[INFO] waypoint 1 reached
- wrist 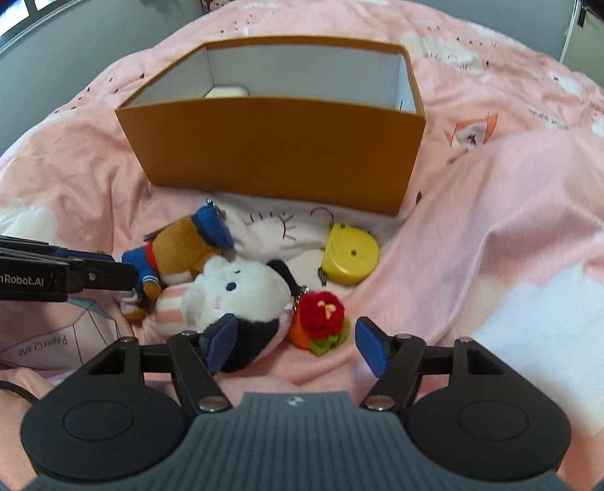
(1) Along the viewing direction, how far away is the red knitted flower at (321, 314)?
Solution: 20.0 centimeters.
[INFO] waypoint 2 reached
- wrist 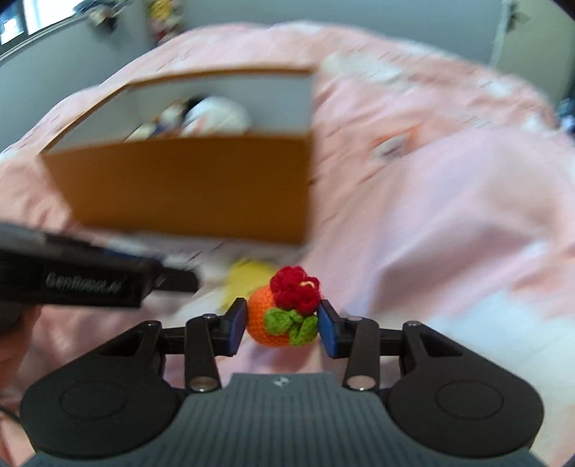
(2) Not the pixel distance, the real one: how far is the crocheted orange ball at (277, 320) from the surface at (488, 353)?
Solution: 11.0 centimeters.
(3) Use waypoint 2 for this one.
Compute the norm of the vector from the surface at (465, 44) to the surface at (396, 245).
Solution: 208.8 centimeters.
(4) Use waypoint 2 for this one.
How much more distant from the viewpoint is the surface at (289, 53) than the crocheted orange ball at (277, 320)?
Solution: 32.1 centimeters.
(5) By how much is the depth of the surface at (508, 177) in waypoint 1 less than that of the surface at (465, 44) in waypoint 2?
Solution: 98.2 centimeters.
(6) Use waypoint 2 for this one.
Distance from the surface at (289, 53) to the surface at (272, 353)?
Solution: 53.4 centimeters.
